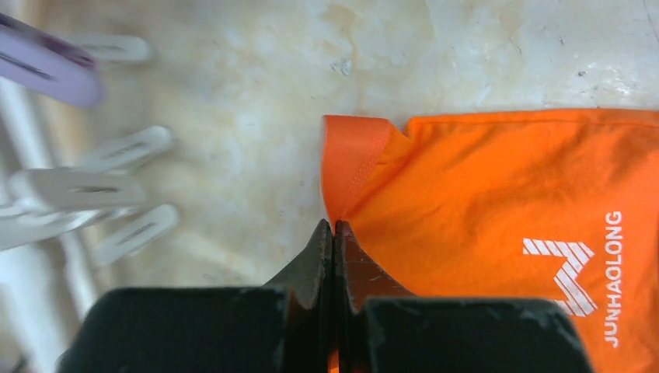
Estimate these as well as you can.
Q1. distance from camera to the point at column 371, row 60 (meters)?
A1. 0.176 m

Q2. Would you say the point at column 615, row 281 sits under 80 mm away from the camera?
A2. nope

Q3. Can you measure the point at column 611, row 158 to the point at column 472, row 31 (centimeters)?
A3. 8.5 cm

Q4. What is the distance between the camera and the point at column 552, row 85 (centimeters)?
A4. 15.6 cm

